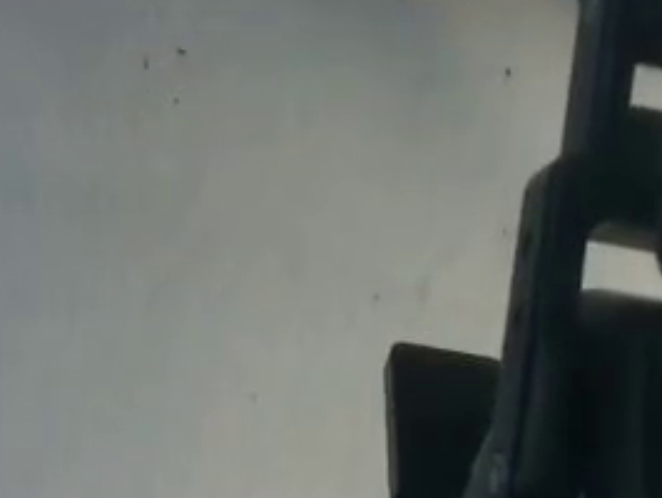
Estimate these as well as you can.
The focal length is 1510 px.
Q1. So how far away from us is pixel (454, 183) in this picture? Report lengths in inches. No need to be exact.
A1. Roughly 22 inches.

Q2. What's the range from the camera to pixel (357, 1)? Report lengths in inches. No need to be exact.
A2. Roughly 21 inches.

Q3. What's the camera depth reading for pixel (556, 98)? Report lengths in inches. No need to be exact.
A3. Roughly 22 inches.

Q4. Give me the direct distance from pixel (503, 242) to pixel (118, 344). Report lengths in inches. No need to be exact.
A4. Roughly 6 inches.

